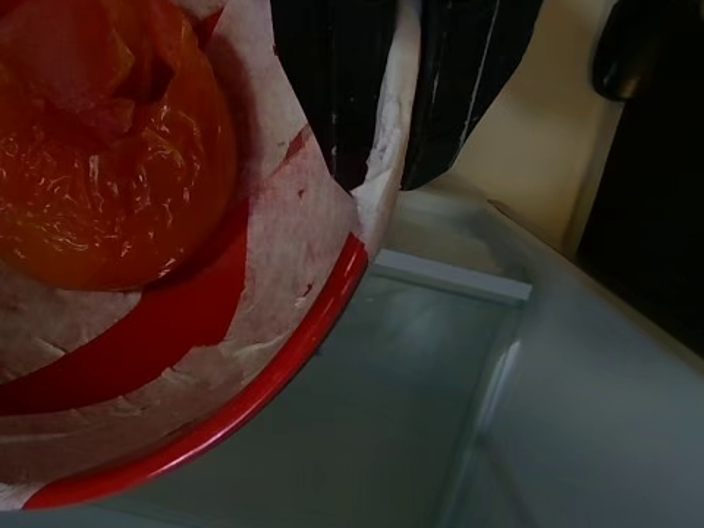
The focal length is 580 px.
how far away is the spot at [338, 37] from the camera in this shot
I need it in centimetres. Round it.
7 centimetres
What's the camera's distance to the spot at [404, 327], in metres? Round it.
0.44 metres
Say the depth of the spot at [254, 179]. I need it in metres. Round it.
0.16 metres
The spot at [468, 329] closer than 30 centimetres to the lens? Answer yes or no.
no
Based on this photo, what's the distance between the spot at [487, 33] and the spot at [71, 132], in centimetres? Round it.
11 centimetres
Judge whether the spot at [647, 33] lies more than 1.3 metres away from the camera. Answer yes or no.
no
